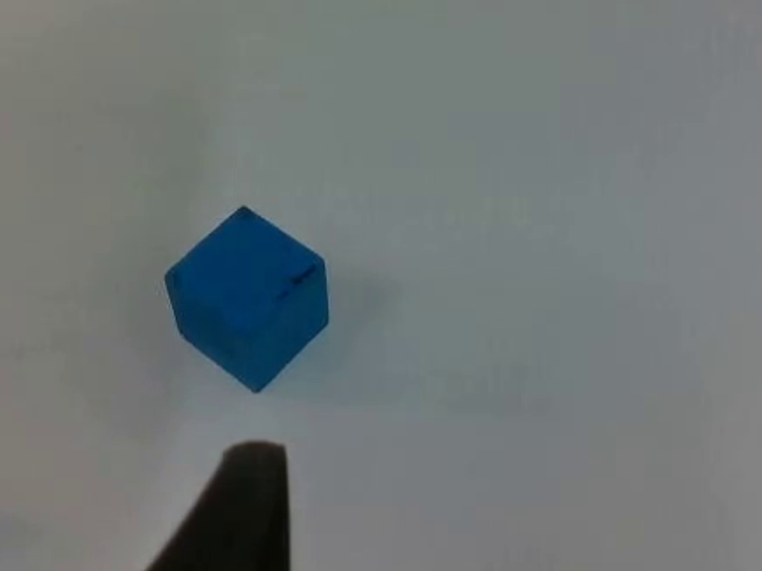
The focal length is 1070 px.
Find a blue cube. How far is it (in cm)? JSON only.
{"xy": [250, 296], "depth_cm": 44.2}
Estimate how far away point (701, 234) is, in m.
0.516
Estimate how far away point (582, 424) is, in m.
0.456
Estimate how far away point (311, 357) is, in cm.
48.1
